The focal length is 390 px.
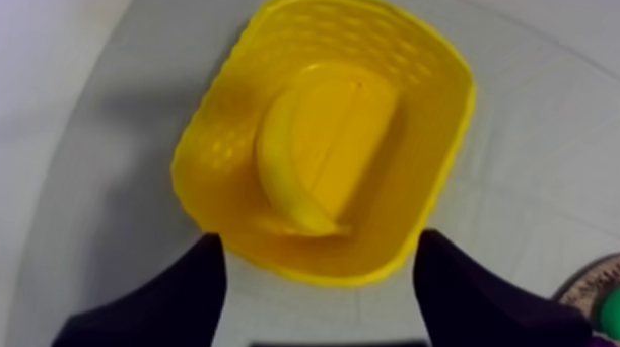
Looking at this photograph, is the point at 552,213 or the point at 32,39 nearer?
the point at 32,39

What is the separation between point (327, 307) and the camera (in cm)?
37.0

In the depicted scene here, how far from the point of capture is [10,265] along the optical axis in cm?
36.8

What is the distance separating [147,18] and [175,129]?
0.151 m

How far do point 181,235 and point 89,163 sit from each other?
139 mm

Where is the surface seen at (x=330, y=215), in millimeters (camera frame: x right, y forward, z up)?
(20, 384, -41)

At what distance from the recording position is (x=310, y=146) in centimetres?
38.9

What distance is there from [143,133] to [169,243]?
12.1 centimetres

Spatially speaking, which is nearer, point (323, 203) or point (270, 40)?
point (270, 40)

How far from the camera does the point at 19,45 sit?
0.971 ft

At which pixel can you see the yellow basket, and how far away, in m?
(437,75), 0.322 m

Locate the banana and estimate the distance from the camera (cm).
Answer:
(278, 160), 37.8 cm

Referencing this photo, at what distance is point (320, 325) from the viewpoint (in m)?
0.368

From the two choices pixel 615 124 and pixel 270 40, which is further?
pixel 615 124

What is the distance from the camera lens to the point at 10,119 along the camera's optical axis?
319 mm

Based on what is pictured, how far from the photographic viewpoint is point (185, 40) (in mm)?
412

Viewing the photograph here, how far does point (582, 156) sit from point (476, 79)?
168 millimetres

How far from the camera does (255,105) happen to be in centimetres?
36.8

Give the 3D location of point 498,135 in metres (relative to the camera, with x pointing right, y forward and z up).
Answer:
(0.207, 0.395, 0.042)
